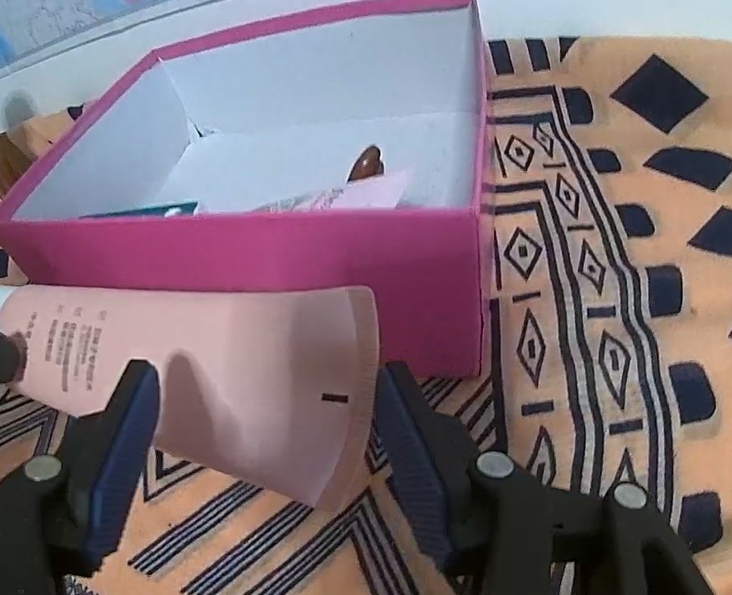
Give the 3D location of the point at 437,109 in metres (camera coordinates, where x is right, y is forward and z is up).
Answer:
(0.062, 0.377, 0.150)

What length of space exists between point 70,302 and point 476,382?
0.584ft

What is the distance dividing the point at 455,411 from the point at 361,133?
251 mm

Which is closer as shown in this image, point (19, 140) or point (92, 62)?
point (92, 62)

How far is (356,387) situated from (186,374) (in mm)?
46

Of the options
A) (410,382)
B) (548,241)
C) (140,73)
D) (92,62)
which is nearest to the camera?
(410,382)

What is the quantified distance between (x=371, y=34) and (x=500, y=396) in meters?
0.272

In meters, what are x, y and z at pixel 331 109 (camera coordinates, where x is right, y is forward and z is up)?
(-0.026, 0.397, 0.159)

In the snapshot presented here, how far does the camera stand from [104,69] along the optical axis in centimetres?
46.3

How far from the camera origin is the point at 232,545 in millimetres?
193

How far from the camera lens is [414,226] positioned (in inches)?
6.42

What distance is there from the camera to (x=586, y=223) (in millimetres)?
279

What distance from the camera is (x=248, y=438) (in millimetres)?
124

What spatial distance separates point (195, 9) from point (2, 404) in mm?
388

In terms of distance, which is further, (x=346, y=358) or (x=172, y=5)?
(x=172, y=5)

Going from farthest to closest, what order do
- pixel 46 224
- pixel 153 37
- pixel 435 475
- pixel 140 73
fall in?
pixel 153 37 > pixel 140 73 > pixel 46 224 > pixel 435 475

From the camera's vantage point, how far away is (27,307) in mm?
149

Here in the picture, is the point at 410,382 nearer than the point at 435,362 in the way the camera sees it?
Yes

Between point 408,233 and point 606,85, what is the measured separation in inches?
10.81

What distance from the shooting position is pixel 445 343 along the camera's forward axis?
213 mm

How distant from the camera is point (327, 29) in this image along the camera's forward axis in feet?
1.106

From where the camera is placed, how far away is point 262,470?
0.125 m

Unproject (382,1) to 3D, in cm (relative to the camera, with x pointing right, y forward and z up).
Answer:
(2.1, 31.0, 21.0)
